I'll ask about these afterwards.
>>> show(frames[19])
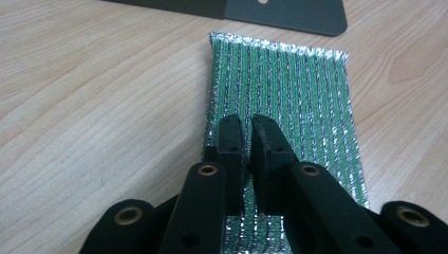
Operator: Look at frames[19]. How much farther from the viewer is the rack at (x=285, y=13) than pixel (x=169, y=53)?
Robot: Roughly 2.9cm farther from the camera.
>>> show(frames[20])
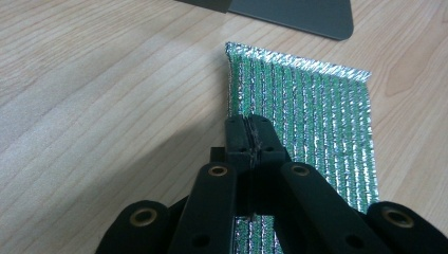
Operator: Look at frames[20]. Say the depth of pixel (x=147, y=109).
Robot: That's 11.3cm.
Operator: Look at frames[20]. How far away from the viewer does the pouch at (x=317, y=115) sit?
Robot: 13.1cm, roughly.
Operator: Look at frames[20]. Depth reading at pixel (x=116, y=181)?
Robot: Close to 10.2cm.
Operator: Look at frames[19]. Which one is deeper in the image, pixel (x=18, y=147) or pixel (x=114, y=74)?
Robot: Pixel (x=114, y=74) is more distant.
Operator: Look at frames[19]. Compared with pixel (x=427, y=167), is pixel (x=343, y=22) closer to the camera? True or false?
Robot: False.
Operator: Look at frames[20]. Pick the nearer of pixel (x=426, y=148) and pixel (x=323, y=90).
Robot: Pixel (x=323, y=90), it seems.
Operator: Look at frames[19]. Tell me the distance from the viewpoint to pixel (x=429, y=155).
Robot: 14.9cm.
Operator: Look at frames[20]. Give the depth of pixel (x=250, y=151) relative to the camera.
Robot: It's 8.4cm away.
